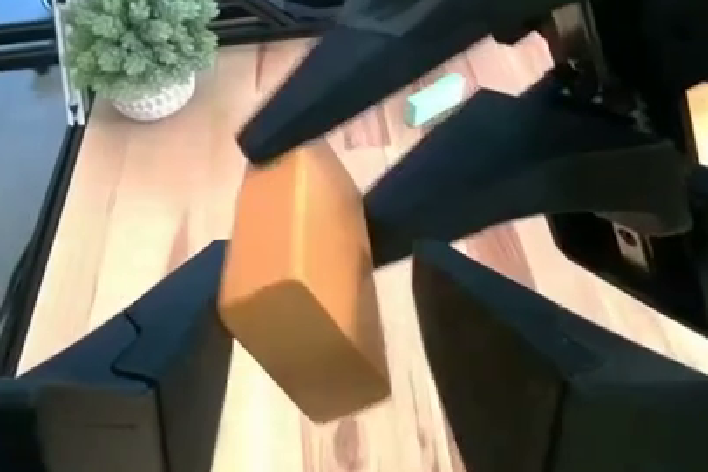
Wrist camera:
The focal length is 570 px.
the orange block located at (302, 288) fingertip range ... 3.1 cm
